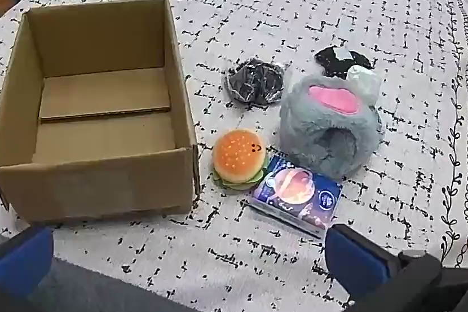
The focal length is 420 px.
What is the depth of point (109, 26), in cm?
43.1
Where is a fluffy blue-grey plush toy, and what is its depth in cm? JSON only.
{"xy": [331, 131], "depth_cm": 35.5}
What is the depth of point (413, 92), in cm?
46.3
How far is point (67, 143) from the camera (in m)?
0.410
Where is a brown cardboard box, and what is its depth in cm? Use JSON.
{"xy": [93, 134], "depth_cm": 42.0}
